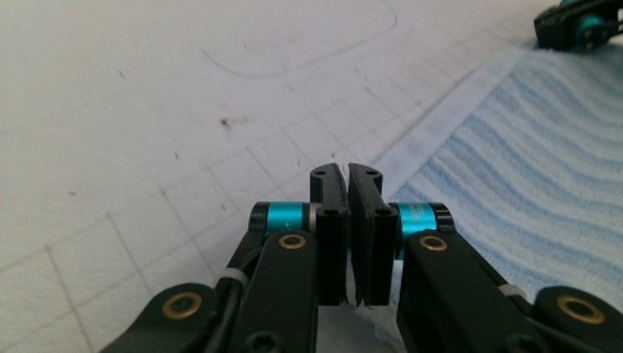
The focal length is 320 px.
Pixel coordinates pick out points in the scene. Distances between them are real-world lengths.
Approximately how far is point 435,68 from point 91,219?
20.3cm

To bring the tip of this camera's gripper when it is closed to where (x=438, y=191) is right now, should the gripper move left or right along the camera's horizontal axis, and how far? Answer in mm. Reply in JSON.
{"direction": "right", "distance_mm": 50}

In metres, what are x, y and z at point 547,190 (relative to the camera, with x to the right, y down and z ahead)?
(0.121, 0.007, 0.163)

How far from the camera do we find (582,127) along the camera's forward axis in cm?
19.2

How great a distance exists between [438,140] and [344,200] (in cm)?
10.1

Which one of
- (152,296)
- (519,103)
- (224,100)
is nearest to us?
(152,296)

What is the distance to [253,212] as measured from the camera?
86mm

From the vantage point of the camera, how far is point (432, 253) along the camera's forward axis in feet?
0.222

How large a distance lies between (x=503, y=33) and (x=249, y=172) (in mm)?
237

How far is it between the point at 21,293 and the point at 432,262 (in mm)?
122

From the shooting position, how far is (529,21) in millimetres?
269

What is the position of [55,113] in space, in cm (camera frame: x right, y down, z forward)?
(-11.1, -2.7, 13.6)

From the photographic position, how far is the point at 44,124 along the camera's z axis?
133 millimetres

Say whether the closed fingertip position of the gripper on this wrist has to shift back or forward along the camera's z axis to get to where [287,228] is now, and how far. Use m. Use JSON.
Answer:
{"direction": "back", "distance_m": 0.030}

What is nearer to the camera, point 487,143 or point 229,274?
point 229,274

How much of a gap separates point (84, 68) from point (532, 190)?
23.0 cm

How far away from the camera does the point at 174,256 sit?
113mm

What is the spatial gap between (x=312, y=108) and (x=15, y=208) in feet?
0.417

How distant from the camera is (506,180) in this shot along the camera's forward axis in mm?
161

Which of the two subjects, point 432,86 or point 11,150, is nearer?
point 11,150

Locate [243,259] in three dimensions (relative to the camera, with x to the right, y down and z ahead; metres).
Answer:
(-0.016, 0.019, 0.073)

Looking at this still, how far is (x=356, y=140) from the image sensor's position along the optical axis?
0.521 ft

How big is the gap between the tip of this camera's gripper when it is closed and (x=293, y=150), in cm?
4.4

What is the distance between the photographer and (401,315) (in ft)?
0.249

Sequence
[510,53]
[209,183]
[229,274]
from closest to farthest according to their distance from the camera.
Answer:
1. [229,274]
2. [209,183]
3. [510,53]

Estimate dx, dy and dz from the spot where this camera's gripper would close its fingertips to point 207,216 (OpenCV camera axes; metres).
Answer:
(-0.050, 0.008, 0.010)
